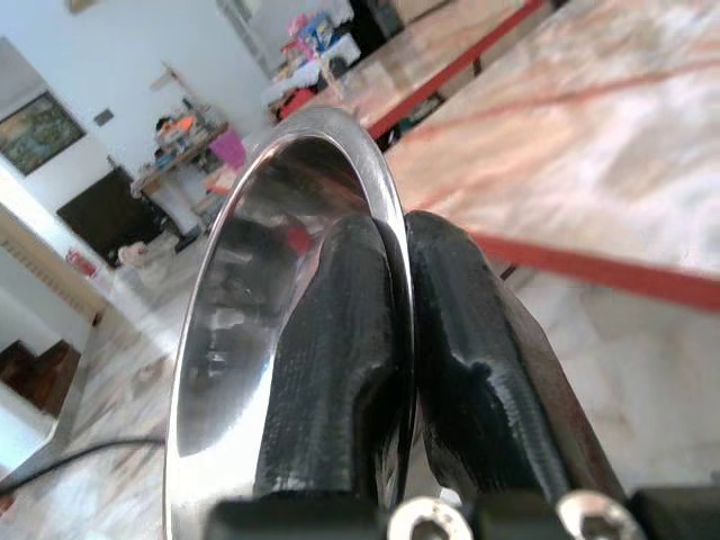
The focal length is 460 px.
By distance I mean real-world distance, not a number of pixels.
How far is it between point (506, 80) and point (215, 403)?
587 millimetres

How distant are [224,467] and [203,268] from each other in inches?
3.36

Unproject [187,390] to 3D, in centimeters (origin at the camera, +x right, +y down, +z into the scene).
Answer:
(-7.6, 5.5, 20.1)

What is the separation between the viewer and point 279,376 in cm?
6.8

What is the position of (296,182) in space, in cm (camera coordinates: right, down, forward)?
(-2.3, -3.1, 16.6)

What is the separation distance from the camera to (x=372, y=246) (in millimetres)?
76

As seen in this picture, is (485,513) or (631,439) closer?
(485,513)

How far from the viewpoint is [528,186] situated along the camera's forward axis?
1.060 feet

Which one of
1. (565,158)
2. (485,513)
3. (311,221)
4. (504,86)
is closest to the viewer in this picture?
(485,513)

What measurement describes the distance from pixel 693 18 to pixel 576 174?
318 millimetres

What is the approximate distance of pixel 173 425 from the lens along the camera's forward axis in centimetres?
19.5

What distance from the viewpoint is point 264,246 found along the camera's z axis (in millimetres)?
195

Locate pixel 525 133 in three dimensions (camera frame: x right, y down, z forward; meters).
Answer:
(0.159, -0.126, 0.428)

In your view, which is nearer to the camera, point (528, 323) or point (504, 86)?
point (528, 323)

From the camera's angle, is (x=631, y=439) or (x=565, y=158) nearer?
(x=565, y=158)

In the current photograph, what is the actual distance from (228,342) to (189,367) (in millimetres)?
20

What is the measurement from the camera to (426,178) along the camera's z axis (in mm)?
505

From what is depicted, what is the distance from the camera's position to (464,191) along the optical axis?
1.197ft

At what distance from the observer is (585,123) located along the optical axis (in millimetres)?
370

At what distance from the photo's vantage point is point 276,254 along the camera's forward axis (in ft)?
0.636

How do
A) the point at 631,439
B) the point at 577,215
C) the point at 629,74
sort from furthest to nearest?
the point at 631,439 > the point at 629,74 > the point at 577,215

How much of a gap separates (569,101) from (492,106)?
13.1 cm

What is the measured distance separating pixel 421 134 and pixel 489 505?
2.344ft
